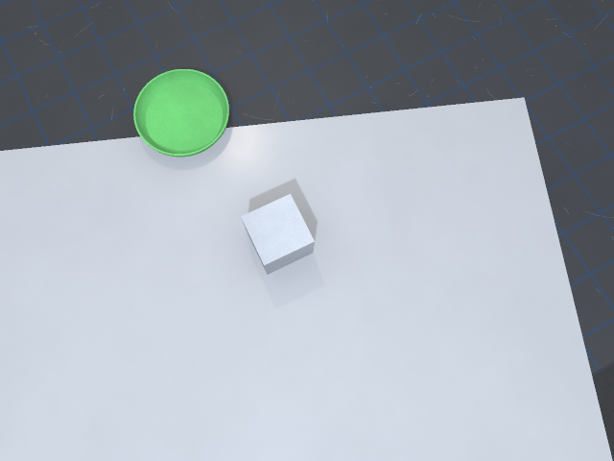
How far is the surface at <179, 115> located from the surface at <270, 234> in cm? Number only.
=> 12.2
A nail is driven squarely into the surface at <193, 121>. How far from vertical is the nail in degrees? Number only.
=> 0
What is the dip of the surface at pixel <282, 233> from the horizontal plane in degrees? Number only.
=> 0
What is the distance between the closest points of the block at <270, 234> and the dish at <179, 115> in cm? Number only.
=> 6.2
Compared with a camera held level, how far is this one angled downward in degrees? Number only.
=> 76
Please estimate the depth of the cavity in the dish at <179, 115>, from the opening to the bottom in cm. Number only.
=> 0.9
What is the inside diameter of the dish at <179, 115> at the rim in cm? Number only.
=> 6.4
